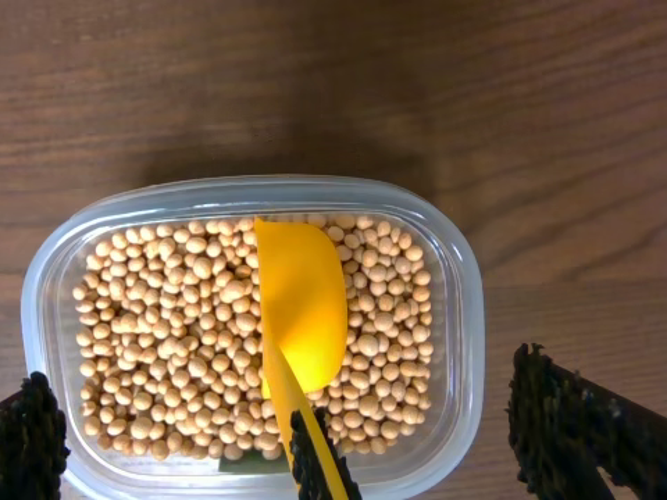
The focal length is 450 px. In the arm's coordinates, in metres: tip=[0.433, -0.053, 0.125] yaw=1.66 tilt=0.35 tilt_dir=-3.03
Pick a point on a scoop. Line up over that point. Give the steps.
Scoop: at (300, 313)
Where the gripper would land: (272, 347)
Offset right in the image ~ 0.009 m
Offset up in the image ~ 0.010 m
Image right, in the arm's axes = (cos(yaw), sin(yaw)) = (cos(1.66), sin(1.66)) = (-0.089, 0.996)
Image up, in the arm's axes = (-sin(yaw), cos(yaw)) = (-0.996, -0.089)
Move = offset right * image right + offset up * image up = 0.009 * (-0.089, 0.996) + 0.010 * (-0.996, -0.089) = (-0.011, 0.008) m
Target = tip + move = (0.433, -0.053) + (-0.011, 0.008) = (0.422, -0.045) m
Distance to move = sqrt((-0.011)**2 + 0.008**2) = 0.014 m
Lined up before the move (within 0.02 m)? 0.014 < 0.02, so yes
